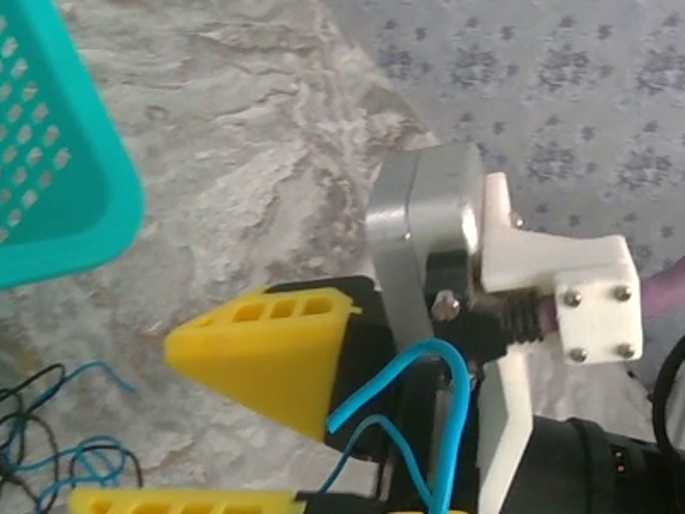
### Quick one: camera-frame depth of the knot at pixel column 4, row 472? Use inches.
11.1 in.

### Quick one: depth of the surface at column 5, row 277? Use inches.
8.5 in.

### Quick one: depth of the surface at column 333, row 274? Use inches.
17.4 in.

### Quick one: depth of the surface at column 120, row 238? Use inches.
9.6 in.

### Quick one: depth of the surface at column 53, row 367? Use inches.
12.4 in.

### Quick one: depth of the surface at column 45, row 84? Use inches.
10.7 in.

